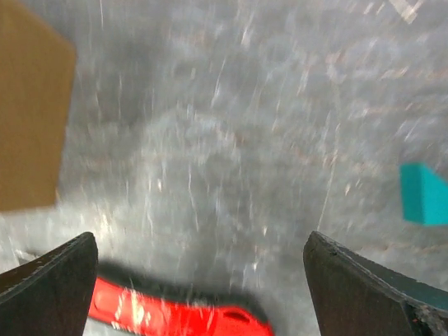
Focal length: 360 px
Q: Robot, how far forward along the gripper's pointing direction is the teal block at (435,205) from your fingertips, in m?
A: 0.039m
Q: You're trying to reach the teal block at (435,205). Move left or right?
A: right
